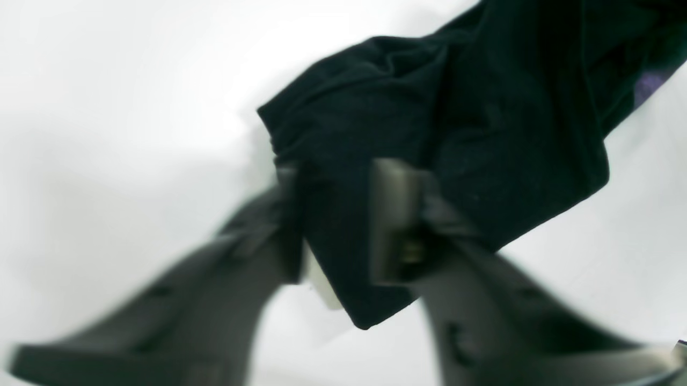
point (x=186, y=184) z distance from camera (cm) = 19
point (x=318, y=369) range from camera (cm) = 19
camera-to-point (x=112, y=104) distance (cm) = 19
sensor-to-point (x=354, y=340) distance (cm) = 20
